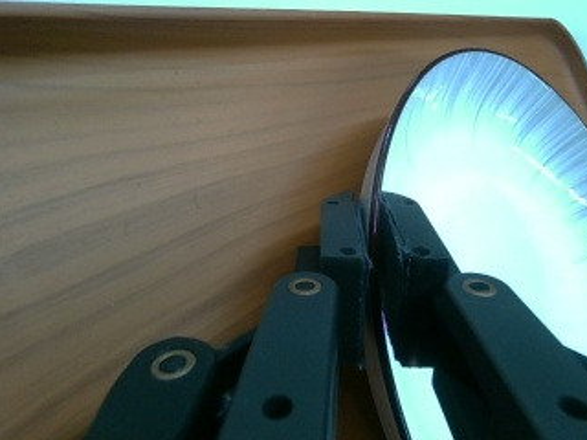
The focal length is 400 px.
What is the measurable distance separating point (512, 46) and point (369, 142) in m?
0.163

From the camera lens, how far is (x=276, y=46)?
0.411 ft

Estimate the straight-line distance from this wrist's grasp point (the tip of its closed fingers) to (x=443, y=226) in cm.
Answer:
3.9

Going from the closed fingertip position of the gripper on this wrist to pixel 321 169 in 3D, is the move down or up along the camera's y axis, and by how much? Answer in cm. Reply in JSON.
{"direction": "up", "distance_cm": 2.2}

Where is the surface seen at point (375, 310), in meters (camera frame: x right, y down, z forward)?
(0.018, 0.020, 0.085)

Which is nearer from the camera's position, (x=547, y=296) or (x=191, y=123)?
(x=191, y=123)

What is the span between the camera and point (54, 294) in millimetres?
80

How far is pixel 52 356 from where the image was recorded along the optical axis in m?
0.077

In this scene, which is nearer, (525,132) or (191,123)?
(191,123)

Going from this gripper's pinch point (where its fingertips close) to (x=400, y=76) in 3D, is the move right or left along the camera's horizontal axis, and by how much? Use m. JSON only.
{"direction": "right", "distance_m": 0.025}

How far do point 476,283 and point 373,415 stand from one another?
0.047 meters

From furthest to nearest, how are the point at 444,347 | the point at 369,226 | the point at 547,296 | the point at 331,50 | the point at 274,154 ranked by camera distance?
the point at 547,296
the point at 331,50
the point at 274,154
the point at 369,226
the point at 444,347

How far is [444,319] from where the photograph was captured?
0.068 metres

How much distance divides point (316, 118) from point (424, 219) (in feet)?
0.188

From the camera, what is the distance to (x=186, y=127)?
103mm

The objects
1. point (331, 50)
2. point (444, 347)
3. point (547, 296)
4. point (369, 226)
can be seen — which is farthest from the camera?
point (547, 296)

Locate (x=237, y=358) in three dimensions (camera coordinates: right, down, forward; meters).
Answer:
(-0.009, 0.023, 0.067)

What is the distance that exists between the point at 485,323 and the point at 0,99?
0.099 meters

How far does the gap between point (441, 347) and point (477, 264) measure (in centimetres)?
7.9

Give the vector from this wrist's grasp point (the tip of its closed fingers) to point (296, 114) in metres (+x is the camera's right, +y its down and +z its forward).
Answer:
(-0.019, -0.039, 0.012)

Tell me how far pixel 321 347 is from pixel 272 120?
77 millimetres

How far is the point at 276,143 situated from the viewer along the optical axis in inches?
4.57

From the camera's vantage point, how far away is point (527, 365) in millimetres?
51

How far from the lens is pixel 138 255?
8.9cm

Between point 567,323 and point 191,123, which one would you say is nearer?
point 191,123

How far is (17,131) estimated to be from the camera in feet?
0.274

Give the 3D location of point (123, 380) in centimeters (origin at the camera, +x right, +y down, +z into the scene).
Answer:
(-2.4, 2.2, 5.7)
